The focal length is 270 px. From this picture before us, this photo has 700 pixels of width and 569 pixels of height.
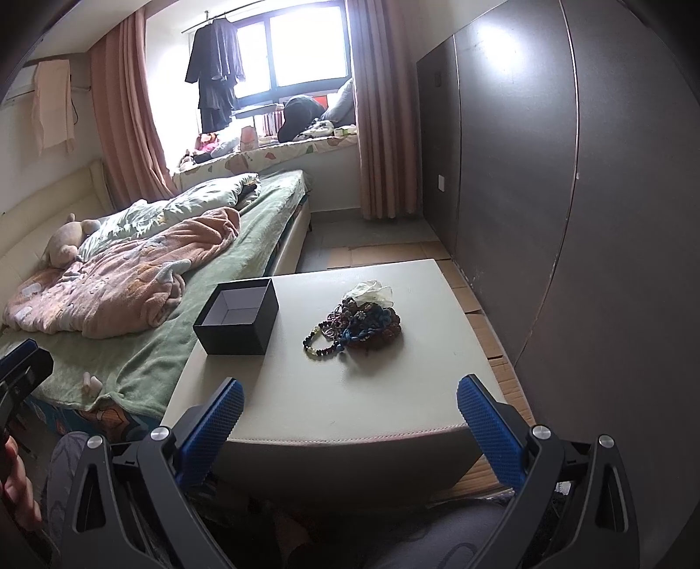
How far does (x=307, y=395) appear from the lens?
0.317 meters

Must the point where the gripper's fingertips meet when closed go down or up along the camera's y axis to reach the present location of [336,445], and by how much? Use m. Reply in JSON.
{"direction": "down", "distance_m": 0.119}

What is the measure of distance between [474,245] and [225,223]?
1.013 metres

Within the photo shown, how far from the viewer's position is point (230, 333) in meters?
0.354

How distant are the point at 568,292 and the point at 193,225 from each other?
1.063m

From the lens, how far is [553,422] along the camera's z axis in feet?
1.730

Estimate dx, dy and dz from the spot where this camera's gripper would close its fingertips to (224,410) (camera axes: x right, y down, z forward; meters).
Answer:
(-0.050, 0.007, -0.039)

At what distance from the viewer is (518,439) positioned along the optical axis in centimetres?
6.3

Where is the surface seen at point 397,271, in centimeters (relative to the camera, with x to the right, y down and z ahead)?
(9.3, -5.5, 52.0)

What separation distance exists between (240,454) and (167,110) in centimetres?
267.7

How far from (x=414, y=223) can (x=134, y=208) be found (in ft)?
6.230

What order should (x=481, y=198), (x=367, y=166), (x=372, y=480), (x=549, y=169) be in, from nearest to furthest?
(x=372, y=480), (x=549, y=169), (x=481, y=198), (x=367, y=166)

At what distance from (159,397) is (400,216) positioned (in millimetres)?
1944

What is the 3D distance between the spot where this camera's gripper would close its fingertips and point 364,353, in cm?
23.9

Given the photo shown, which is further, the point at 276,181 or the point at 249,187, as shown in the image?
the point at 276,181

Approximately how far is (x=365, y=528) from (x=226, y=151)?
280.1 cm

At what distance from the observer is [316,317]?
439 mm

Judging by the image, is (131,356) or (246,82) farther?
(246,82)

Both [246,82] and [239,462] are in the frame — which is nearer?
[239,462]

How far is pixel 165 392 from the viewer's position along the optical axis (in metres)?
0.327

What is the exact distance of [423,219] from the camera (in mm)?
1916

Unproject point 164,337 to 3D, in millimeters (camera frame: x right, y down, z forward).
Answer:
(-355, 73, 422)

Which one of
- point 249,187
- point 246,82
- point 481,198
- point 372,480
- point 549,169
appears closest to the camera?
point 372,480

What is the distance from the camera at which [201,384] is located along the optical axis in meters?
0.333

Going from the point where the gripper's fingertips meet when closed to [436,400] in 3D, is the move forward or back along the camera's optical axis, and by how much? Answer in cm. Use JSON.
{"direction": "forward", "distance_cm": 15.6}

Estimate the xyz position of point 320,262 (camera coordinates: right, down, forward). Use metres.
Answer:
(-0.172, -0.211, 1.534)

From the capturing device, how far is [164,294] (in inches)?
19.24
